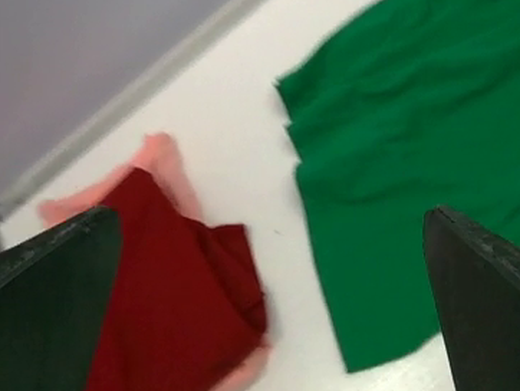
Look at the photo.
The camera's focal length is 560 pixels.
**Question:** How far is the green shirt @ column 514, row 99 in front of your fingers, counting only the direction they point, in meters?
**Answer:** 0.281 meters ahead.

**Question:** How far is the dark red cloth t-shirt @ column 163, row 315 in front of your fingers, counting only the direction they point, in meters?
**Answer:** 0.119 meters ahead.

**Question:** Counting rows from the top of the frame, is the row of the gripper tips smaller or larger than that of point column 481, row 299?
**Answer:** The row number is smaller for the gripper tips.

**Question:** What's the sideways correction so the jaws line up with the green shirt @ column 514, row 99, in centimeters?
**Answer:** Just about 21.7 centimeters to the right.

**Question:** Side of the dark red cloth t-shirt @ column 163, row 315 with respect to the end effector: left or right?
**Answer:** Left, that's it.

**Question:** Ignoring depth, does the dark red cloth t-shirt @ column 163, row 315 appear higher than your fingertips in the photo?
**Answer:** No.

